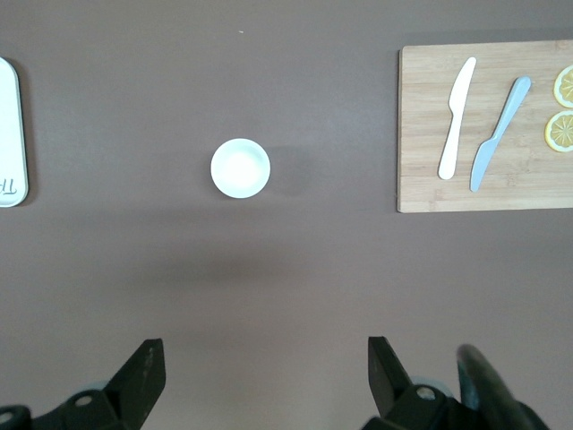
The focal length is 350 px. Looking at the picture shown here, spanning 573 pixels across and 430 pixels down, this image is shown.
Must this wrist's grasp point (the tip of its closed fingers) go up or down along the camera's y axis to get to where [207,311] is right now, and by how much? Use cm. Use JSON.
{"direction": "down", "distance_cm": 9.4}

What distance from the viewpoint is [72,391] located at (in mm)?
583

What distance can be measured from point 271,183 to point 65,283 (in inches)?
14.58

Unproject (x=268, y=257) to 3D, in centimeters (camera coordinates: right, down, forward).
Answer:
(-3.2, 6.5, 54.6)

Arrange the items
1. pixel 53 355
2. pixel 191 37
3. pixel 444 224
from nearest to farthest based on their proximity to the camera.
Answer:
pixel 191 37 < pixel 444 224 < pixel 53 355

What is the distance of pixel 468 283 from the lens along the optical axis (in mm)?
551

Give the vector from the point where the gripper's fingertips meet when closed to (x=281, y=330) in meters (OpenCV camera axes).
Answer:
(-0.001, 0.125, 0.400)

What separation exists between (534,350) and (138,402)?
2.163ft

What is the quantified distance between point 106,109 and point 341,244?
40.9 cm

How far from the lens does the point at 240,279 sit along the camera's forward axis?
55.1 centimetres

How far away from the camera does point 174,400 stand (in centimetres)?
58.5

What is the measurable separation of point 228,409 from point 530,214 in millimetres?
585

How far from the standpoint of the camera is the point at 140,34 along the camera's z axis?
495 mm

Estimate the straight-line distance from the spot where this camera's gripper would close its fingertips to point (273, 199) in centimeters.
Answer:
37.8

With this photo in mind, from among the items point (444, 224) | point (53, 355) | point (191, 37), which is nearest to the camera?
point (191, 37)

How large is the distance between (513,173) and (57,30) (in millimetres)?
698

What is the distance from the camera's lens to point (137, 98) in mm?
510

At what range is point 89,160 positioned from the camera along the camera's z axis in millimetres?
524

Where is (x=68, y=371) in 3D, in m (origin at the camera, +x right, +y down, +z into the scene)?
(-0.371, 0.261, 0.577)

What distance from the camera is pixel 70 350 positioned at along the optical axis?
1.876 feet

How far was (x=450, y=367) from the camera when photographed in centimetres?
57.3

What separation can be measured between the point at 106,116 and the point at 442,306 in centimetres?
60.1

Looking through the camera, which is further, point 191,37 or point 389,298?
point 389,298

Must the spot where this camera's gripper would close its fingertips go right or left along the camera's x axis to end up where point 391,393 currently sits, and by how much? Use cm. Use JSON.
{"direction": "right", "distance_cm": 4.5}

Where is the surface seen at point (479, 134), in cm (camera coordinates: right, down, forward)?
(27.8, -11.9, 50.2)

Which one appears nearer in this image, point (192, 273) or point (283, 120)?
point (283, 120)
